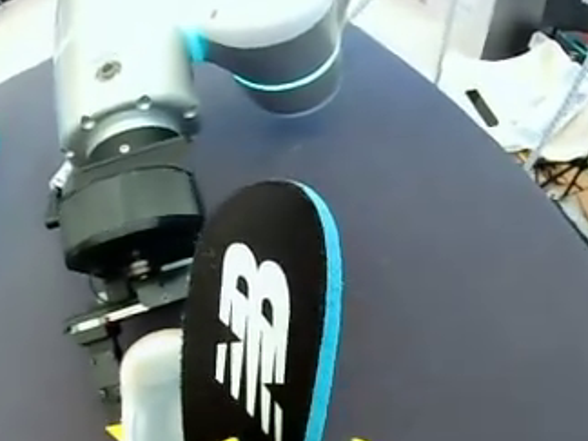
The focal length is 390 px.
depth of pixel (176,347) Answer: ~14.5 cm
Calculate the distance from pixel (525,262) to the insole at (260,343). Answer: ~30.5 cm
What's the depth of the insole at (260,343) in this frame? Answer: ~10.3 cm
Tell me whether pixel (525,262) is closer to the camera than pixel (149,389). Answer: no
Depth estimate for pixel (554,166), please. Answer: ~122.3 cm
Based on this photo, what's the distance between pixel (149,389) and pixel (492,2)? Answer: ~196.1 cm
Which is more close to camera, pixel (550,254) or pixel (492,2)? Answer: pixel (550,254)
